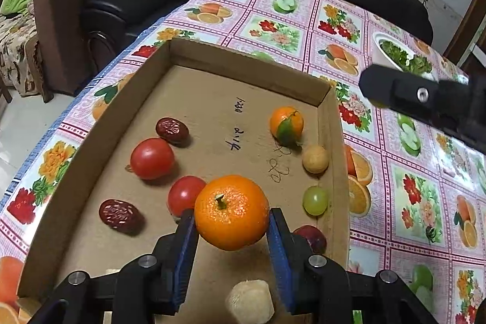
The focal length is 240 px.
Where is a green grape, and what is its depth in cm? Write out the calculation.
Position in the image: (314, 199)
Edges: (315, 185), (315, 216)
Size in pixels = 216 - 185 = 31 px
True size ≈ 2.6 cm
Depth = focal length · true size / size in pixels = 240 · 2.6 / 31 = 20.1 cm
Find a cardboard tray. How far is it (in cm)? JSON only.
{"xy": [190, 81], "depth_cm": 27.0}
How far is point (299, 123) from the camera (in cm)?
22.2
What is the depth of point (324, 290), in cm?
6.1
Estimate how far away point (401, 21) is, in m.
1.08
